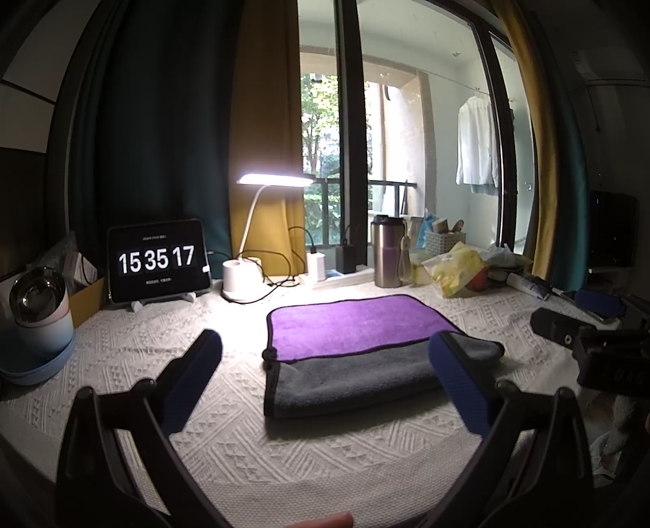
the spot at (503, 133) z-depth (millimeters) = 857
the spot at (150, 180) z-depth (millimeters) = 469
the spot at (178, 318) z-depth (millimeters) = 400
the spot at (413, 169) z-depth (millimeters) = 2363
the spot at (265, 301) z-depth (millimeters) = 500
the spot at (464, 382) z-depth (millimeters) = 75
